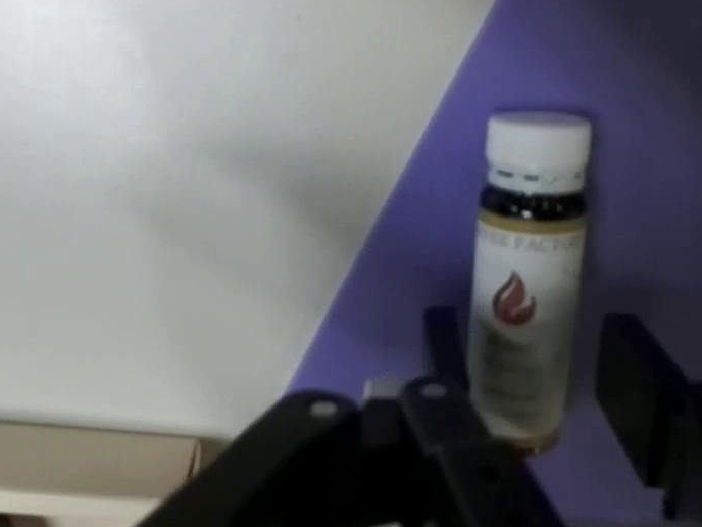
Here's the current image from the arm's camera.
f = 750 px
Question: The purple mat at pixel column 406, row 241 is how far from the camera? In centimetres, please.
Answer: 17.9

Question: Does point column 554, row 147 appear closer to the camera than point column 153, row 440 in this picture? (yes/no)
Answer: yes

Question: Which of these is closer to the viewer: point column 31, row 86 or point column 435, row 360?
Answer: point column 435, row 360

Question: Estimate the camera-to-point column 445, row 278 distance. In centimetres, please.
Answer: 18.2

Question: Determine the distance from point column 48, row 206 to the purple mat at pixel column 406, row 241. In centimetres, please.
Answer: 8.2

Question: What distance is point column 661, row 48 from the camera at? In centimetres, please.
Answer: 16.3

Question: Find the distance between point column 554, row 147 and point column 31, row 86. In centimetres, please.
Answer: 11.1

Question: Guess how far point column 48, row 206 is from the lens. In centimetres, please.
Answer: 17.4

